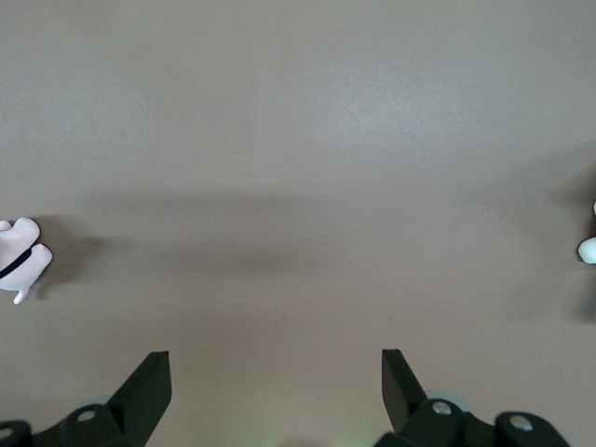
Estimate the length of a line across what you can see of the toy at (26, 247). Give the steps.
Actual size ≈ 13.8 cm
Opposite edges: (26, 218), (26, 295)
Size in pixels = 295 − 218 = 77 px
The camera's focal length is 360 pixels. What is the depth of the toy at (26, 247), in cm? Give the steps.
Distance from the camera = focal length × actual size / size in pixels = 360 × 13.8 / 77 = 64.5 cm
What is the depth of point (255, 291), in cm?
62.1
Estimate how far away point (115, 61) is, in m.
0.56
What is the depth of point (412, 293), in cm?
60.3
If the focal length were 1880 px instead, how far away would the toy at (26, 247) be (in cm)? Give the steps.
Distance from the camera = focal length × actual size / size in pixels = 1880 × 13.8 / 77 = 336.9 cm
